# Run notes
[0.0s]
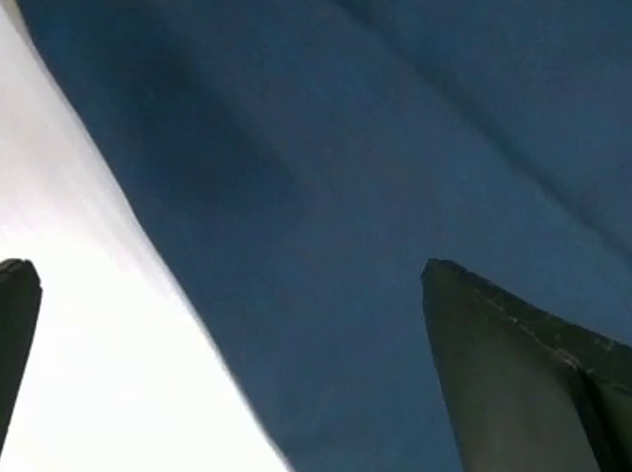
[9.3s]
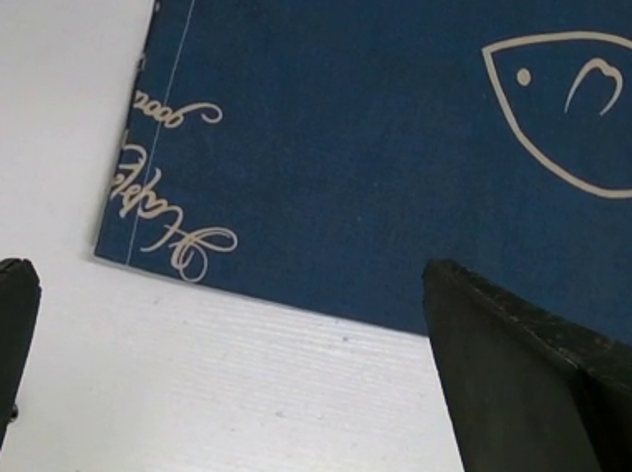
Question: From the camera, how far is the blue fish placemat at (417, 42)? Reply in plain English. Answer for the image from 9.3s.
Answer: Close to 0.393 m.

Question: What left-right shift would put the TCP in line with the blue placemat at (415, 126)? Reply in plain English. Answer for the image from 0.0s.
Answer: Around 0.061 m to the right.

